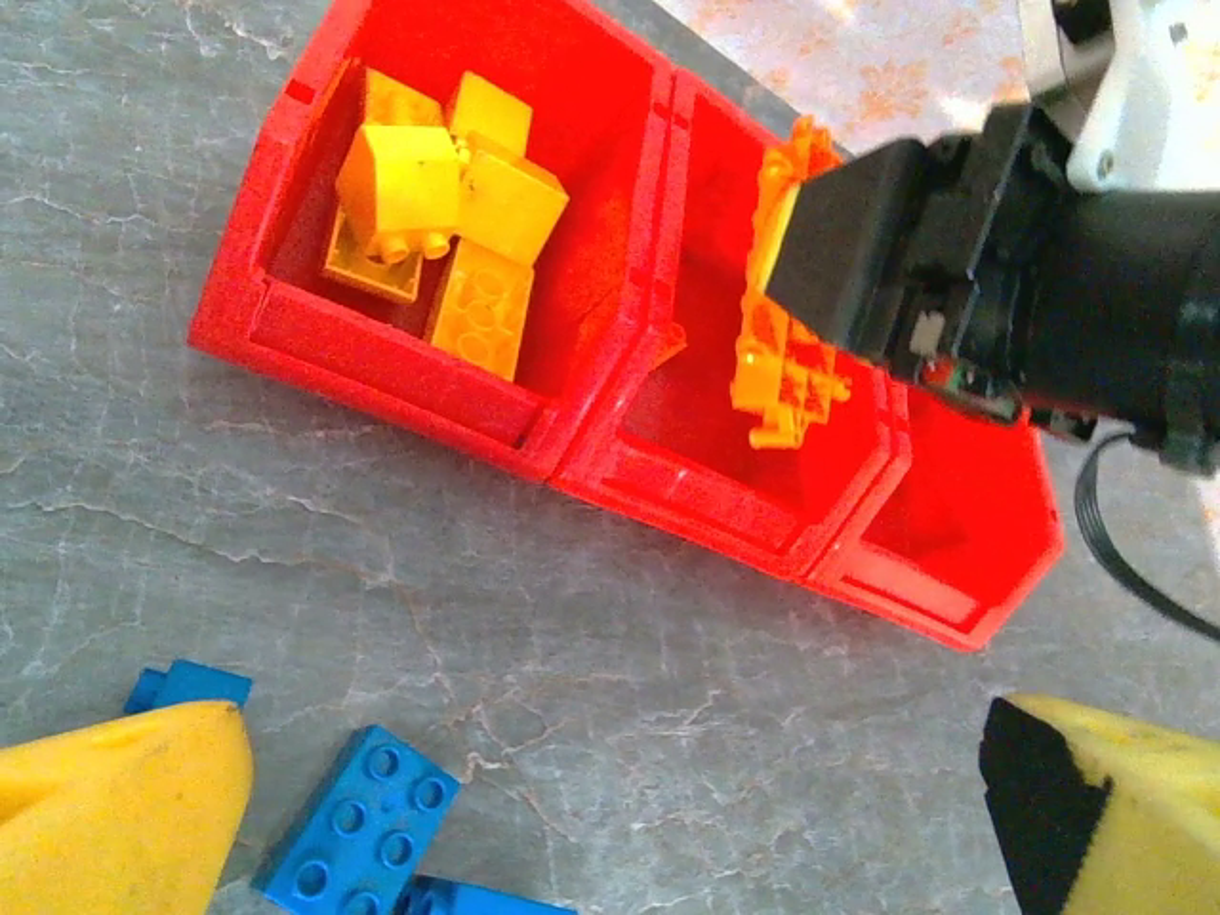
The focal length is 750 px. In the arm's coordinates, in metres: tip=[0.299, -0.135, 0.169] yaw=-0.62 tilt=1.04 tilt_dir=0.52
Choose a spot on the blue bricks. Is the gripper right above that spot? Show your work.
Blue bricks: at (365, 826)
Where the gripper would land: (293, 783)
Error right in the picture ≈ 0.015 m
Error up in the picture ≈ -0.010 m
Picture right, in the arm's axes = (cos(yaw), sin(yaw)) = (cos(-0.62), sin(-0.62)) = (0.814, -0.581)
Picture up, in the arm's axes = (-sin(yaw), cos(yaw)) = (0.581, 0.814)
Move = error right * picture right + error up * picture up = 0.015 * (0.814, -0.581) + (-0.010) * (0.581, 0.814) = (0.006, -0.017) m
Goal = tip + move = (0.299, -0.135) + (0.006, -0.017) = (0.305, -0.152) m
Distance to move = sqrt(0.006^2 + (-0.017)^2) = 0.018 m
Lined up (within 0.02 m)? 0.018 < 0.02, so yes
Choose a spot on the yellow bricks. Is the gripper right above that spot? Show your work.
Yellow bricks: at (448, 212)
Where the gripper would land: (293, 783)
Error right in the picture ≈ 0.010 m
Error up in the picture ≈ 0.179 m
Picture right, in the arm's axes = (cos(yaw), sin(yaw)) = (cos(-0.62), sin(-0.62)) = (0.814, -0.581)
Picture up, in the arm's axes = (-sin(yaw), cos(yaw)) = (0.581, 0.814)
Move = error right * picture right + error up * picture up = 0.010 * (0.814, -0.581) + 0.179 * (0.581, 0.814) = (0.112, 0.140) m
Goal = tip + move = (0.299, -0.135) + (0.112, 0.140) = (0.411, 0.005) m
Distance to move = sqrt(0.112^2 + 0.140^2) = 0.179 m
Lined up (within 0.02 m)? 0.179 >= 0.02, so no
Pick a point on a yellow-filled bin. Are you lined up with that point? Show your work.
Yellow-filled bin: at (269, 321)
Where the gripper would land: (293, 783)
Error right in the picture ≈ -0.037 m
Error up in the picture ≈ 0.120 m
Picture right, in the arm's axes = (cos(yaw), sin(yaw)) = (cos(-0.62), sin(-0.62)) = (0.814, -0.581)
Picture up, in the arm's axes = (-sin(yaw), cos(yaw)) = (0.581, 0.814)
Move = error right * picture right + error up * picture up = -0.037 * (0.814, -0.581) + 0.120 * (0.581, 0.814) = (0.040, 0.119) m
Goal = tip + move = (0.299, -0.135) + (0.040, 0.119) = (0.339, -0.016) m
Distance to move = sqrt(0.040^2 + 0.119^2) = 0.126 m
Lined up (within 0.02 m)? 0.126 >= 0.02, so no
